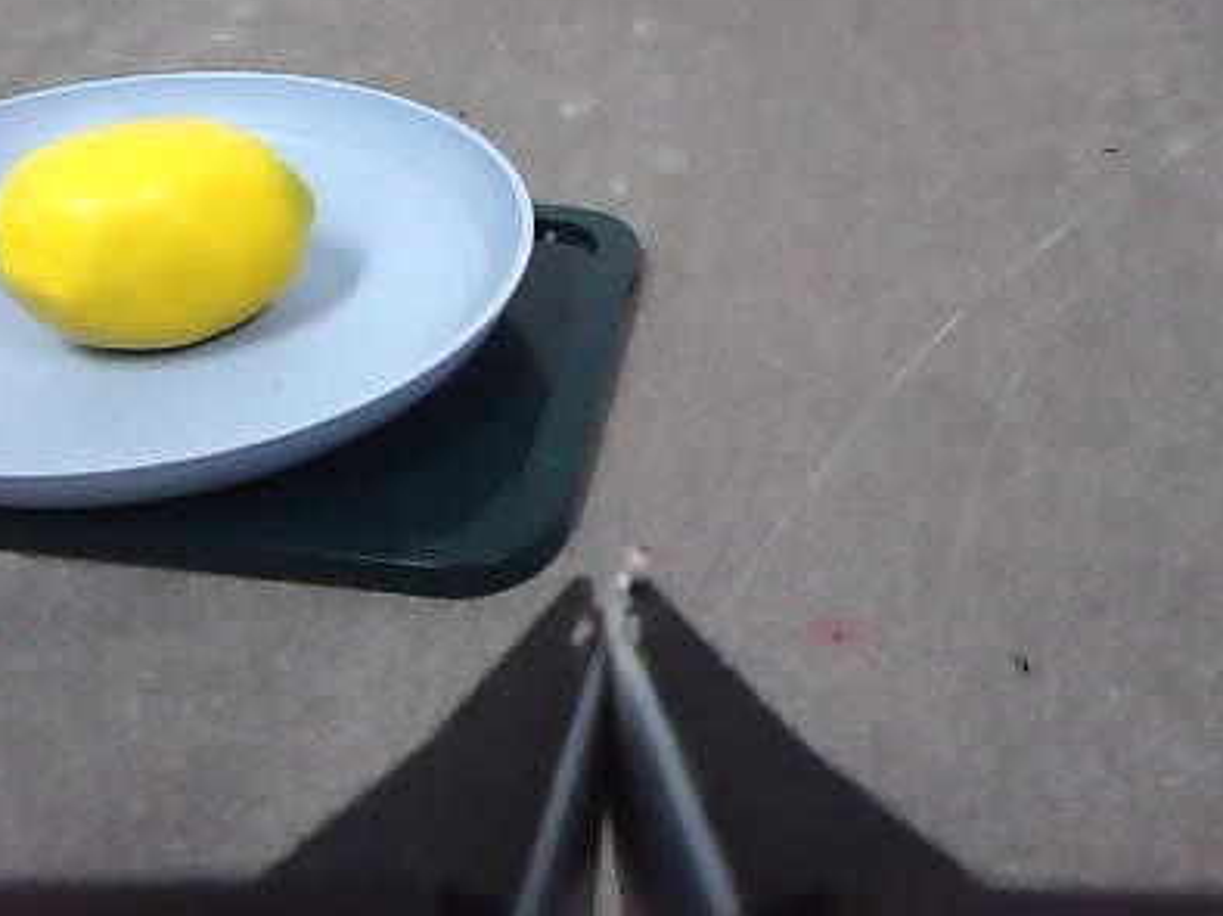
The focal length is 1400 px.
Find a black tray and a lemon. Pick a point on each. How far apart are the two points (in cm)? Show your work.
Black tray: pixel (454, 501), depth: about 31.5 cm
Lemon: pixel (153, 231), depth: about 32.5 cm
Offset across the image: about 9.4 cm
Depth offset = 32.5 - 31.5 = 1.0 cm
Straight-line distance = sqrt(offset across the image^2 + depth offset^2) = sqrt(9.4^2 + 1.0^2) = 9.5 cm
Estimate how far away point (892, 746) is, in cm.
26.6
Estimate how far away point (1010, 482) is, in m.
0.331
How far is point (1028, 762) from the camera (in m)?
0.263
